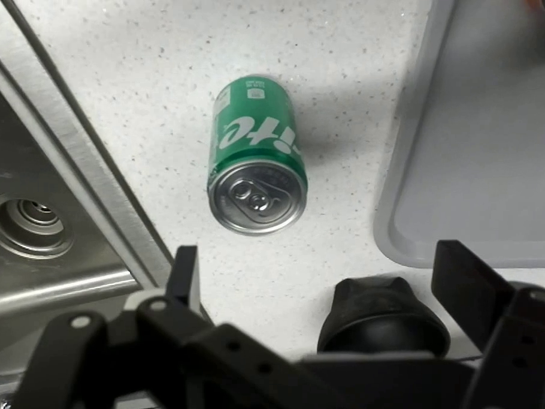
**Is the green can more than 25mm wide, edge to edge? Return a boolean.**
True

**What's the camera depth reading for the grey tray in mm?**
Roughly 354mm

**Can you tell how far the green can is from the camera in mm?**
Roughly 232mm

